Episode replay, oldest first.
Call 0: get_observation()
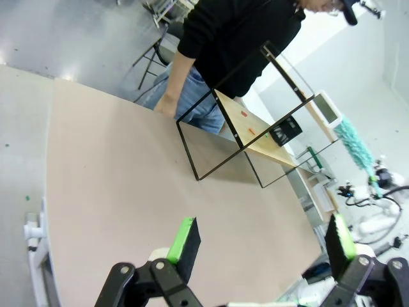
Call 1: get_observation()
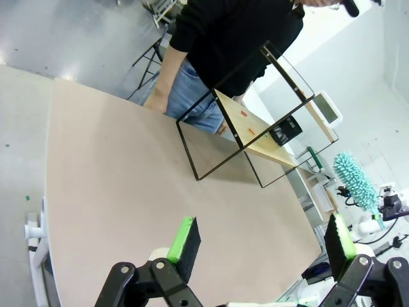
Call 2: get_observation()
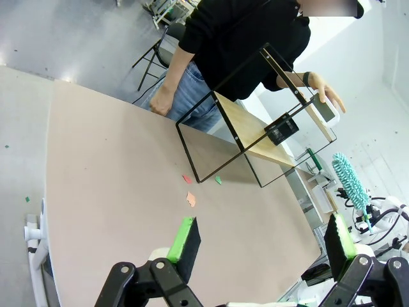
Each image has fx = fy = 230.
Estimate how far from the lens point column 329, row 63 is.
224.2 centimetres
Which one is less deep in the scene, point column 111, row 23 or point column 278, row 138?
point column 278, row 138
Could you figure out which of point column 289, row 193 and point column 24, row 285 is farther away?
point column 289, row 193
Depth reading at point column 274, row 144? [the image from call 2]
79.4 centimetres
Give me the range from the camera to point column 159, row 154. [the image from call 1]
55.9 centimetres
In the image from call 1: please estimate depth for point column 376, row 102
284.3 centimetres
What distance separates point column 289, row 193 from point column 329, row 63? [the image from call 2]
192.6 centimetres
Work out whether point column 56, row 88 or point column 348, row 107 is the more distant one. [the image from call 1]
point column 348, row 107
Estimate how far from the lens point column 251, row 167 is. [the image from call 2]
96.5 centimetres
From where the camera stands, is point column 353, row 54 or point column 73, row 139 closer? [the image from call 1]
point column 73, row 139
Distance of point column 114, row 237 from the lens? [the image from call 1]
34.2 centimetres
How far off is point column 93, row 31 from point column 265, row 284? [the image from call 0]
252.3 centimetres
